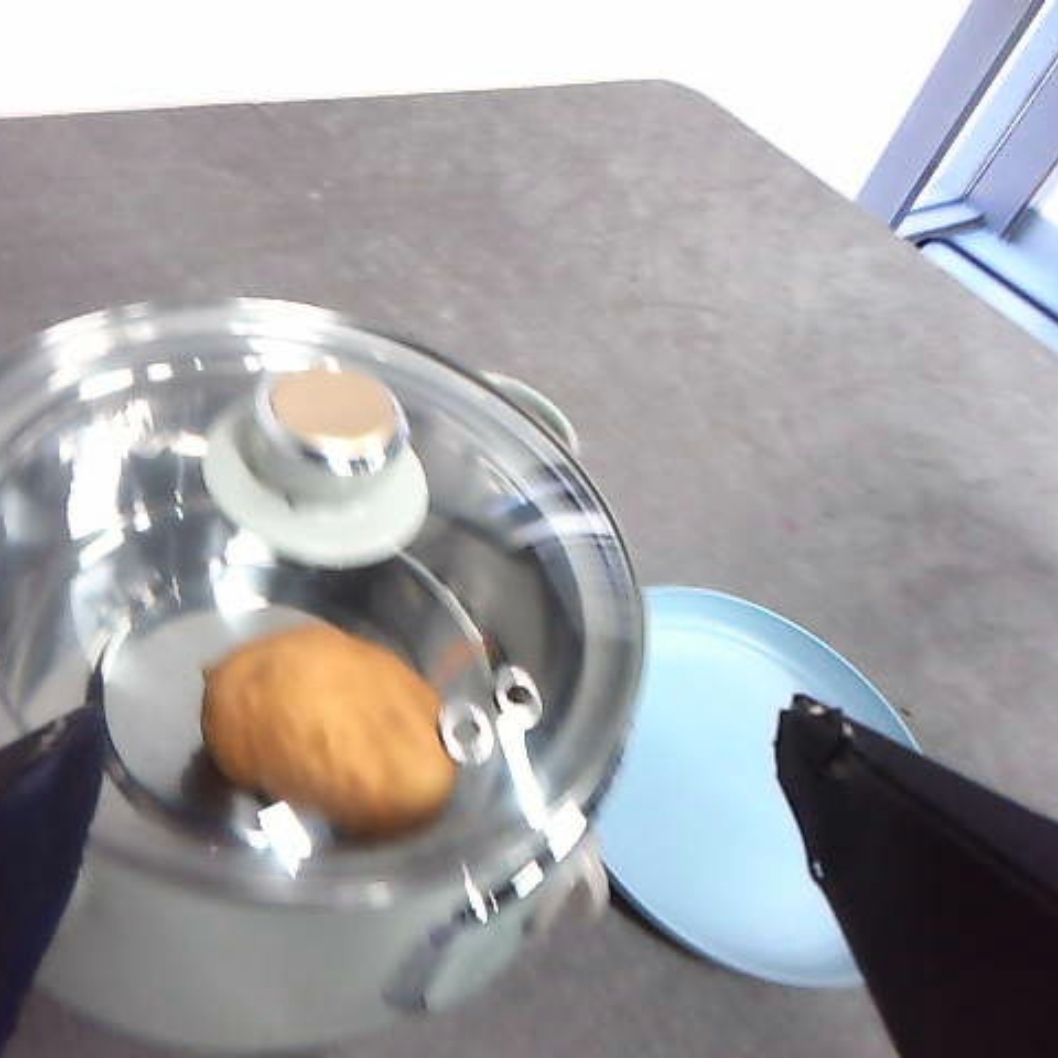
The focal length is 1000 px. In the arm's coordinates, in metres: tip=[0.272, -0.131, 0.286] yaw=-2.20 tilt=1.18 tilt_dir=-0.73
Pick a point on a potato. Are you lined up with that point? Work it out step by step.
Potato: pixel (331, 724)
Where the gripper would land if lowered vertically: below the image
Gap right in the image ≈ 0.001 m
Gap up in the image ≈ 0.114 m
Image right, in the arm's axes = (cos(yaw), sin(yaw)) = (cos(-2.20), sin(-2.20)) = (-0.589, -0.808)
Image up, in the arm's axes = (-sin(yaw), cos(yaw)) = (0.808, -0.589)
Move = gap right * image right + gap up * image up = 0.001 * (-0.589, -0.808) + 0.114 * (0.808, -0.589) = (0.092, -0.068) m
Target = tip + move = (0.272, -0.131) + (0.092, -0.068) = (0.364, -0.199) m
Distance to move = sqrt(0.092^2 + (-0.068)^2) = 0.114 m
Lined up (within 0.02 m)? 0.114 >= 0.02, so no
